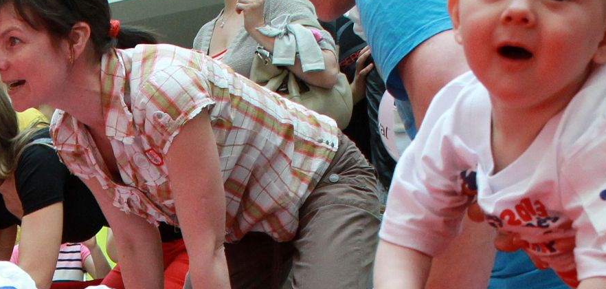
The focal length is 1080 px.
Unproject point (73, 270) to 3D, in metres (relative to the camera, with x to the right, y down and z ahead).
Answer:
(-0.87, 0.48, 4.06)

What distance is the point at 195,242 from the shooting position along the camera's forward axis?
2.53 meters

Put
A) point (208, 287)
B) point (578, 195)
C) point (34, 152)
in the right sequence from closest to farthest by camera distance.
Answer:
point (578, 195), point (208, 287), point (34, 152)

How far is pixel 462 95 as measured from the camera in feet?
4.54

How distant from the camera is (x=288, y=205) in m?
2.85

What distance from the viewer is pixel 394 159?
2.98 m

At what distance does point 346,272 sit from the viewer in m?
2.81

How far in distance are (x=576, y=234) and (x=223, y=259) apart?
145cm

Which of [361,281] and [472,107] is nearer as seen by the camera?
[472,107]

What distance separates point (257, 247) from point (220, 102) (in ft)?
1.94

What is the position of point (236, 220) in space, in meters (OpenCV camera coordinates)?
(-0.18, 0.20, 2.89)

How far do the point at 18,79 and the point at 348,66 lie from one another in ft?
4.80

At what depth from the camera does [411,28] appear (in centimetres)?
180

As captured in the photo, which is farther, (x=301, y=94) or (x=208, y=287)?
(x=301, y=94)

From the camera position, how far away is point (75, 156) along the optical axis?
2.76 meters

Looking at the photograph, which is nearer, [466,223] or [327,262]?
[466,223]

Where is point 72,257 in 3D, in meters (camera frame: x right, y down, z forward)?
(-0.88, 0.43, 4.09)

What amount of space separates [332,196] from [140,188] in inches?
20.2

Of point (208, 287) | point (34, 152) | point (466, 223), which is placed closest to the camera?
point (466, 223)

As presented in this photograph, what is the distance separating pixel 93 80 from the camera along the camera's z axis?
262cm

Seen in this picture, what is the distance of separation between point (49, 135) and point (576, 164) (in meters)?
2.27

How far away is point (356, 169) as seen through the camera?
3.01 meters

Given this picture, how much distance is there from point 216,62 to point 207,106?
256 mm
